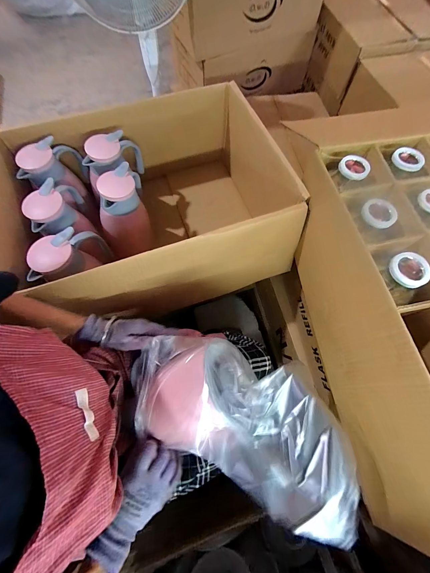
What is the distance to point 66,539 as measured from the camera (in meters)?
0.228

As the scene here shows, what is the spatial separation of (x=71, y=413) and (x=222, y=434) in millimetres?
194

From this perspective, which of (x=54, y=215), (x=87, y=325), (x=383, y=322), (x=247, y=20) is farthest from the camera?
(x=247, y=20)

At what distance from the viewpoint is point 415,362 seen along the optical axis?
14.51 inches

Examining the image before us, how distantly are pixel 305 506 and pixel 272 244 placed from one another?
46.2cm

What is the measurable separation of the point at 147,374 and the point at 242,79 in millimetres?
1516

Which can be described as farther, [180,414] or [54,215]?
[54,215]

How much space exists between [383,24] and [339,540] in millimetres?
1522

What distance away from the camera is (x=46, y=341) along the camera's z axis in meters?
0.323

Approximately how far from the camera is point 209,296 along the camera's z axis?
2.179 ft

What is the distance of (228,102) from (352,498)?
898 millimetres

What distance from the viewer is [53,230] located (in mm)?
579

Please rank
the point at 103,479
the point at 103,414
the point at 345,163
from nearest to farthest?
1. the point at 103,479
2. the point at 103,414
3. the point at 345,163

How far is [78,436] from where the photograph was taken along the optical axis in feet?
0.932

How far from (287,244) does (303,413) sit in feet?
1.227

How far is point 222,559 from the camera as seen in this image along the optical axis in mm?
550

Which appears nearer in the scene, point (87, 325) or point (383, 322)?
point (383, 322)

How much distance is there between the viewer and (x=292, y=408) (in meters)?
0.383

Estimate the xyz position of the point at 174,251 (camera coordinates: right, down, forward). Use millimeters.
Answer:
(-83, -73, 509)

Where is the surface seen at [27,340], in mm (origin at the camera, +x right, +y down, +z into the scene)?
(-217, 62, 289)

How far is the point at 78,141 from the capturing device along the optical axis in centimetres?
67.2

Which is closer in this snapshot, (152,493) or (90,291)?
(152,493)

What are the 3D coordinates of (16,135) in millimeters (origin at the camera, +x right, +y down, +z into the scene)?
(-510, -390, 625)
